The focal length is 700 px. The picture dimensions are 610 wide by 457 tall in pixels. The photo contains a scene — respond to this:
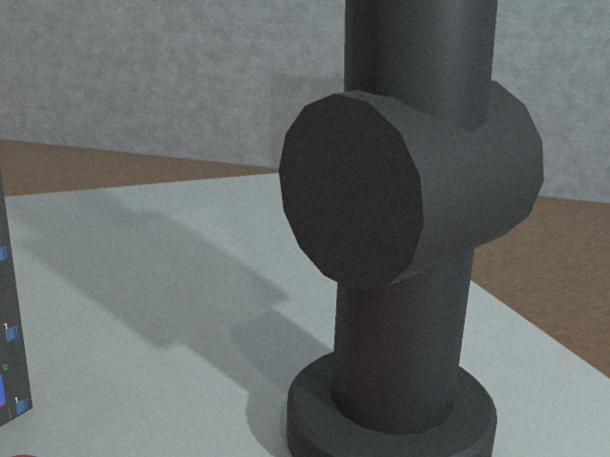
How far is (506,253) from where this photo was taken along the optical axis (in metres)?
2.765

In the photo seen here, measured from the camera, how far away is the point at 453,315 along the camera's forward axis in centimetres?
40.5

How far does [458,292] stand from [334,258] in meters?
0.076

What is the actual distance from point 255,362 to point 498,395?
19.0cm

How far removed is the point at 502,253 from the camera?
2.764 meters

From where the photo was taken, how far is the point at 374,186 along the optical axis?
351mm

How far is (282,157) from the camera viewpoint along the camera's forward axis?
0.399m

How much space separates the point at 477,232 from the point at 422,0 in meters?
0.126

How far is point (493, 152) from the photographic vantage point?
36.9 cm

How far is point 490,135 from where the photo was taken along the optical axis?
1.224 feet

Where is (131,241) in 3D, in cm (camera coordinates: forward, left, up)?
(77.9, 19.1, -1.4)

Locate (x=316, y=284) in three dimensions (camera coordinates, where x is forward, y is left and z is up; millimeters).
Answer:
(692, -12, -55)

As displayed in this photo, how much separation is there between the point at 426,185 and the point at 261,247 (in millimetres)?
457

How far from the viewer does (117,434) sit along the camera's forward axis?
1.549 ft

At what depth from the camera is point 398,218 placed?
0.344 meters

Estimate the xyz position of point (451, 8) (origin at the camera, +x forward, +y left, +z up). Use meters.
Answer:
(0.336, -0.071, 0.106)
